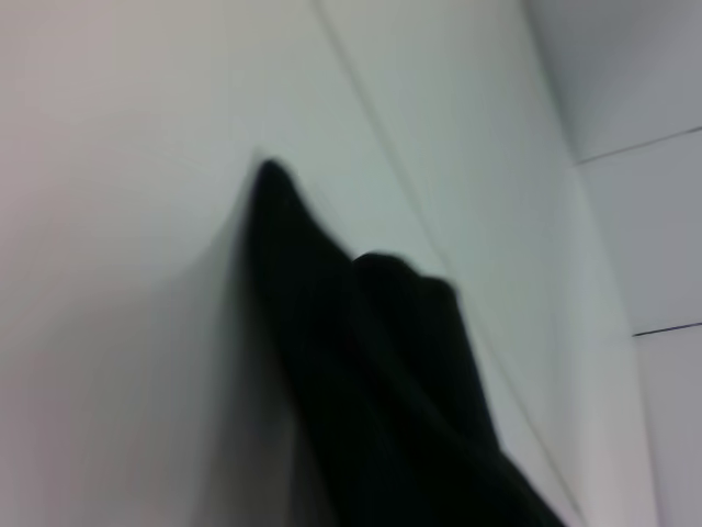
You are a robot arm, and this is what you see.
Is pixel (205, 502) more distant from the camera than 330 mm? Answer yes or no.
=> No
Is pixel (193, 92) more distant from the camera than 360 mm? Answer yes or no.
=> No
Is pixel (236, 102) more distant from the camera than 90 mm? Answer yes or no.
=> Yes
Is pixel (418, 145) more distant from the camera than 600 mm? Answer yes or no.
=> No
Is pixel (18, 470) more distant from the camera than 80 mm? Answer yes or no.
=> Yes
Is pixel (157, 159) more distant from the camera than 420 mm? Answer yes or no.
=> No
